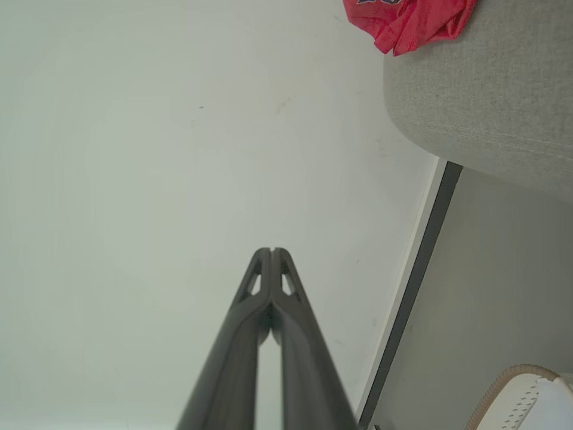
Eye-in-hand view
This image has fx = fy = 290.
Operator: Tell me if point column 425, row 51 is beyond 40 cm from the camera. Answer in JSON.
Robot: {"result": false}
Operator: How much distance separates the camera from point column 484, row 333? (Unit: cm) Answer in JSON.
Robot: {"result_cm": 58}
Operator: I'm checking: point column 387, row 276 further than 100 cm from the camera? Answer in JSON.
Robot: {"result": false}
